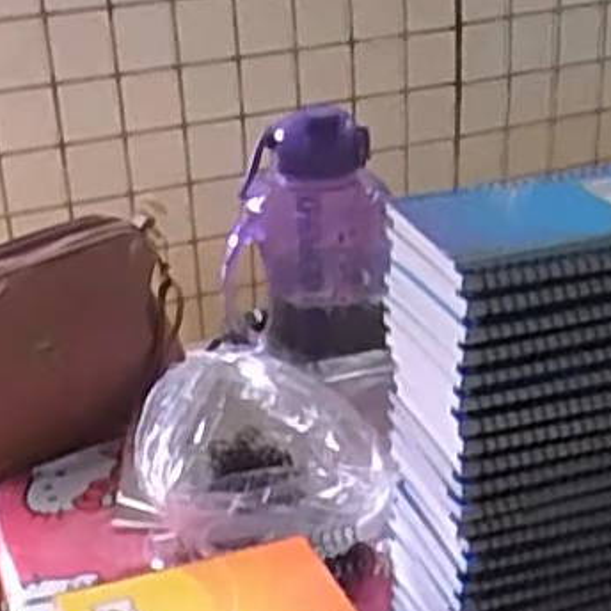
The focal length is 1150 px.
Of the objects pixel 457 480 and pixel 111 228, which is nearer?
pixel 457 480

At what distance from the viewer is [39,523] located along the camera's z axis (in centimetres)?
83.0

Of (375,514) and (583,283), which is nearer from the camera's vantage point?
(583,283)

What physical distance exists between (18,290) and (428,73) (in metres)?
0.443

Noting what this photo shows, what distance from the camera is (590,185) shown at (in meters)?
0.580

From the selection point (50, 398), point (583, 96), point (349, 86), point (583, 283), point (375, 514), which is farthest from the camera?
point (583, 96)

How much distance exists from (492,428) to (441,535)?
0.073 meters

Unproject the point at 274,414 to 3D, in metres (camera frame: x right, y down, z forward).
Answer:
(-0.021, 0.074, 0.786)

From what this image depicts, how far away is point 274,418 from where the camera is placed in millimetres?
790

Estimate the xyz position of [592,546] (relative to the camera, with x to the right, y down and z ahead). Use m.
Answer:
(0.144, 0.121, 0.583)

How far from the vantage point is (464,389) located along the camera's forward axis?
0.524 m

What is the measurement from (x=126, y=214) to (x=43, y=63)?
14.7cm

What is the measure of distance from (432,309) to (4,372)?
483 millimetres

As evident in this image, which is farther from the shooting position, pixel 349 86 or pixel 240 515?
pixel 349 86

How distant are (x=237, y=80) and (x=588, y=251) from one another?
559mm

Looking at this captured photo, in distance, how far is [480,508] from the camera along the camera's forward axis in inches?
21.56

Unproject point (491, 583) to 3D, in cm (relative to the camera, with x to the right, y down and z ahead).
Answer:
(9.1, 13.7, 57.0)

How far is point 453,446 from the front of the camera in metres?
0.537

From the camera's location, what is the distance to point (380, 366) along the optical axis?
2.974 feet

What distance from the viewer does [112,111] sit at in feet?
3.259

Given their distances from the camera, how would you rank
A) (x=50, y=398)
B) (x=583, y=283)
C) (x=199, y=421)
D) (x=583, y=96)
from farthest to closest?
(x=583, y=96), (x=50, y=398), (x=199, y=421), (x=583, y=283)

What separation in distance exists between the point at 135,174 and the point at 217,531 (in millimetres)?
409

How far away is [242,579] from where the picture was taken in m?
0.581
